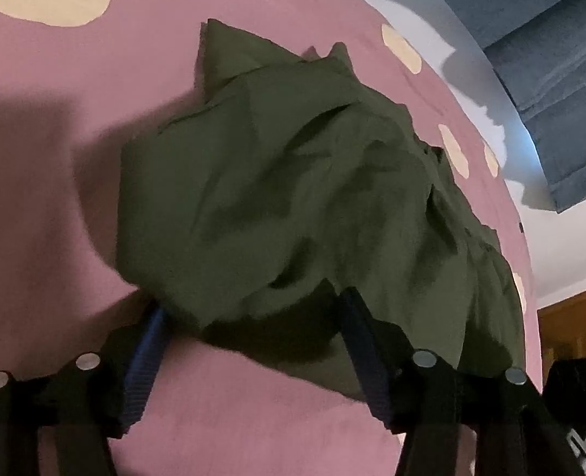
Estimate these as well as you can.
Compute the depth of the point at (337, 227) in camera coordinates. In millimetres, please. It's roughly 158 mm from the lens.
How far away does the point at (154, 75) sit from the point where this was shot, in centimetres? That's 14.1 cm.
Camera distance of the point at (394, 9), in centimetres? Somewhere near 62.8 cm.
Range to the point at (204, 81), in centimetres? It's about 16.5 cm away.
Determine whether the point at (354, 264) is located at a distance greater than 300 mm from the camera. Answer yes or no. no
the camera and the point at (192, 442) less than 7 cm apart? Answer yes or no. no
